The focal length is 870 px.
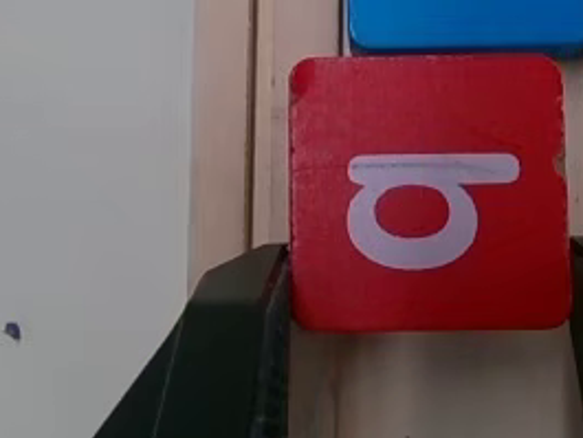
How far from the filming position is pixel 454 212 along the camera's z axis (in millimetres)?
91

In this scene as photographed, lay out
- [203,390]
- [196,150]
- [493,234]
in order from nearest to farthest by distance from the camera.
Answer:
[203,390] < [493,234] < [196,150]

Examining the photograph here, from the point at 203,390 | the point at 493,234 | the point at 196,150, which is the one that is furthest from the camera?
the point at 196,150

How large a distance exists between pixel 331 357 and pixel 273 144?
0.096 feet

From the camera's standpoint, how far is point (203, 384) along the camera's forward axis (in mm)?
70

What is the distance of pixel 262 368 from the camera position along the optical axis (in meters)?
0.07

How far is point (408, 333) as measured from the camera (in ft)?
0.33

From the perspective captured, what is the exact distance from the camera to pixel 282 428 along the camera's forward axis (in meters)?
0.08

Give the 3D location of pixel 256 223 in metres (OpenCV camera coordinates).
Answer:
(-0.004, 0.000, 0.113)

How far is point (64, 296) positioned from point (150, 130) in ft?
0.10

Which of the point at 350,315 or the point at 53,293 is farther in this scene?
the point at 53,293

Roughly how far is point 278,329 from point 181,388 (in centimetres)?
1.4

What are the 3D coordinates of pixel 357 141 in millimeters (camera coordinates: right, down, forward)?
(7, -8, 93)

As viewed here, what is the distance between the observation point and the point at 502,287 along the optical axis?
9.0 cm

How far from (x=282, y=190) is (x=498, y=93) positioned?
33 millimetres

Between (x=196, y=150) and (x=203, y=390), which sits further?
(x=196, y=150)

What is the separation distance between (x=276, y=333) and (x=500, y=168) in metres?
0.03

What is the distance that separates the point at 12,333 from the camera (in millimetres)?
144

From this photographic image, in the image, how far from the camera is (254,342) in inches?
2.89

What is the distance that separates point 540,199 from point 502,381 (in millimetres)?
25

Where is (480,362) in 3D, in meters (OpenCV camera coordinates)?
(0.023, 0.017, 0.104)

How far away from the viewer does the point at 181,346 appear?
0.07 meters
